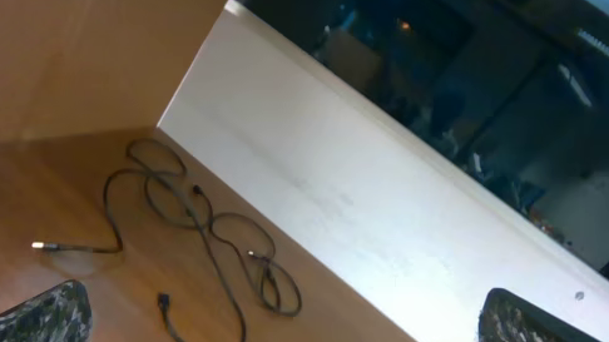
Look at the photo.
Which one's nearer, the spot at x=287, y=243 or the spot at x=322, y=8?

Pretty sure it's the spot at x=287, y=243.

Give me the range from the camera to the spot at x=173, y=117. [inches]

Depth: 42.3 inches.

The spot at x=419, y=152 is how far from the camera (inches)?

Depth: 37.3 inches.

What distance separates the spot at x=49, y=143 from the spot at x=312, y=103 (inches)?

About 22.1 inches.

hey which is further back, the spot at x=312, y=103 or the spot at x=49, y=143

The spot at x=312, y=103, I'd say.

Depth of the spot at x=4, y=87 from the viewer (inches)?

The spot at x=4, y=87 sits about 23.3 inches away.

